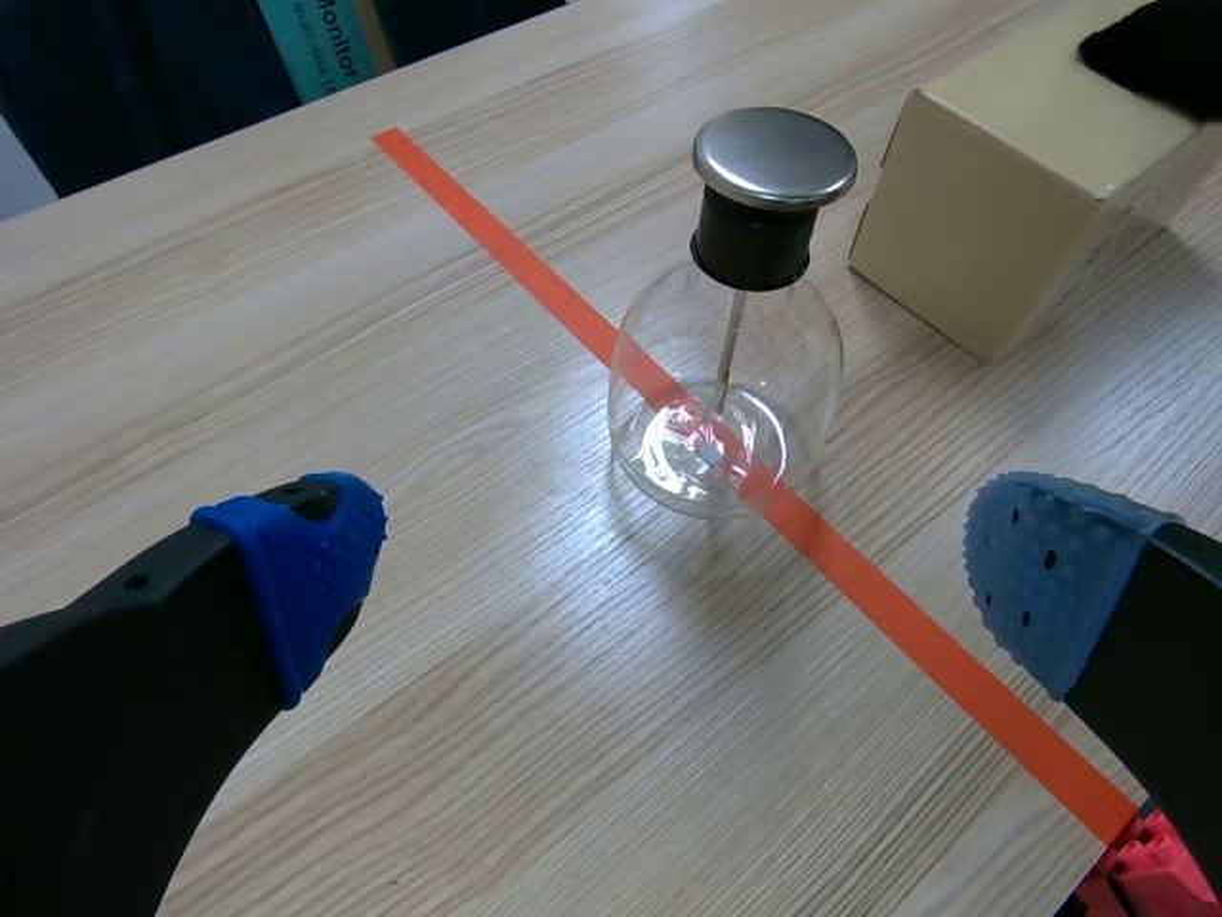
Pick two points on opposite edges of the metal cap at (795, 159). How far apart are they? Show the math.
Actual size ≈ 4.8 cm
Endpoints: (694, 159), (856, 159)
Size in the image = 856 - 694 = 162 px
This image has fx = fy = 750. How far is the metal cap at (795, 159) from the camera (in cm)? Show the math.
Distance from the camera = focal length · actual size / size in the image = 750 · 4.8 / 162 = 22.2 cm
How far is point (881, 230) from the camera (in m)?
0.39
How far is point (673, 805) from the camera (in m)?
0.27
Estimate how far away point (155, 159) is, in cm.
51.1
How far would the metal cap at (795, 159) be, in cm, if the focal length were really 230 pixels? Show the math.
Distance from the camera = focal length · actual size / size in the image = 230 · 4.8 / 162 = 6.8 cm
